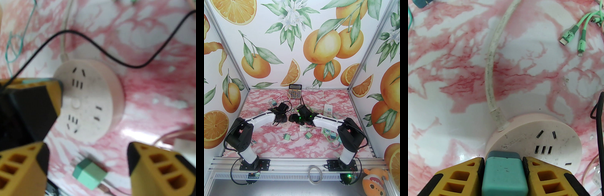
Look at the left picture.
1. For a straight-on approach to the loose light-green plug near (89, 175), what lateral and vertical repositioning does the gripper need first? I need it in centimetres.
0.1 centimeters left and 11.2 centimeters down
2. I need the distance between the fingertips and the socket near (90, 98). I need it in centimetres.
about 6.7 centimeters
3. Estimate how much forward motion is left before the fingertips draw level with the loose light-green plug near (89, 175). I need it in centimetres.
about 3.1 centimeters
